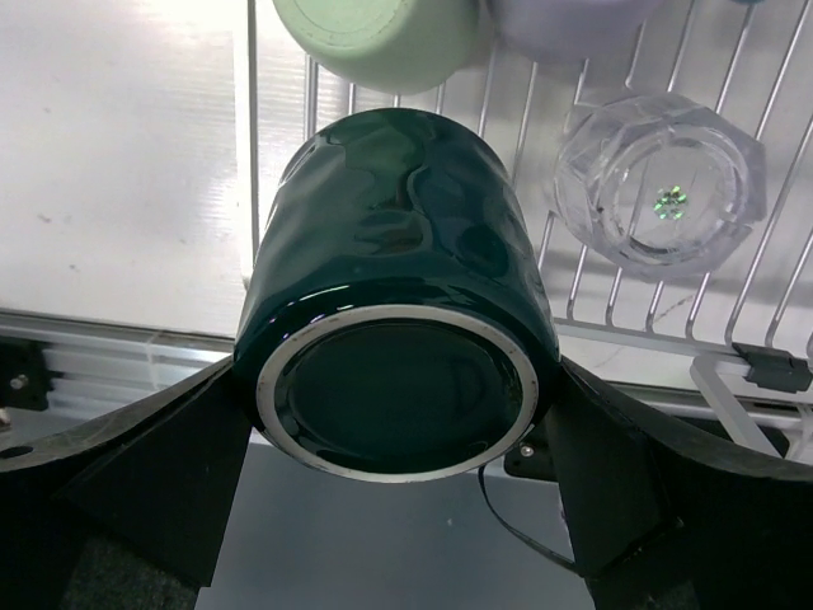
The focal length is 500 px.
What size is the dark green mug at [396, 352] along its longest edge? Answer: 10.7 cm.
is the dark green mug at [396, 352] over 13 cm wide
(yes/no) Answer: No.
